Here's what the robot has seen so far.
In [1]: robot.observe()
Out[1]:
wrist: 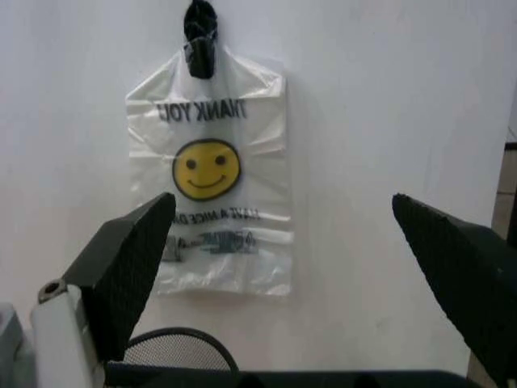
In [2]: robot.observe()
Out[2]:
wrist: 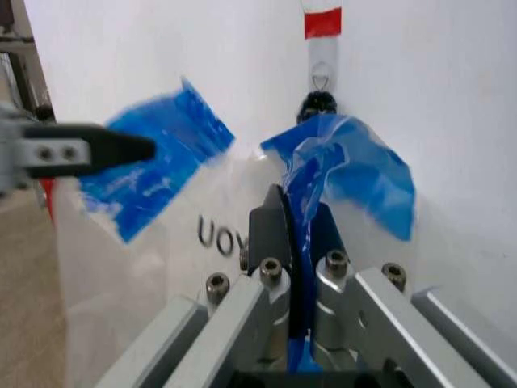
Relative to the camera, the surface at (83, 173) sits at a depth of 13.9 cm.
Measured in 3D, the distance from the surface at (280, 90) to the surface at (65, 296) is 109.8 cm.
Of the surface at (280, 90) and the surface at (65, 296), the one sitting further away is the surface at (65, 296).
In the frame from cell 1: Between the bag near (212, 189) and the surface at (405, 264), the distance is 39.0 cm.
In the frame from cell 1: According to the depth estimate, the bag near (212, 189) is 49.1 cm from the camera.
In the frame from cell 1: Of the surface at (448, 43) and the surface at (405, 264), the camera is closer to the surface at (448, 43).
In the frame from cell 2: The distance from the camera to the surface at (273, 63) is 40.2 cm.
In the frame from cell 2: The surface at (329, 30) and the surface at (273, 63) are 8.9 cm apart.
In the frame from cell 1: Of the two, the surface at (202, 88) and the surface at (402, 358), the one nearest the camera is the surface at (202, 88).
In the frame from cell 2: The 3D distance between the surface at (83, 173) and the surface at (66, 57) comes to 69.2 cm.
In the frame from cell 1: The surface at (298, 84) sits 45.8 cm from the camera.
